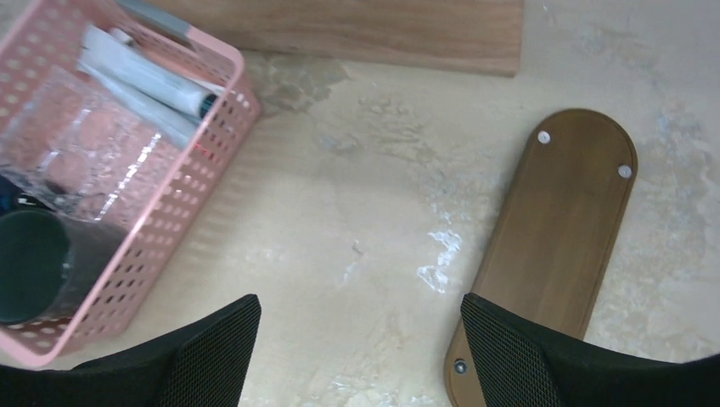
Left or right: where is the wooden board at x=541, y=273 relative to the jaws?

right

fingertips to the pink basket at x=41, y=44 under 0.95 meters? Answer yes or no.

yes

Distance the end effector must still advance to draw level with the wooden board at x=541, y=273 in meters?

0.115 meters

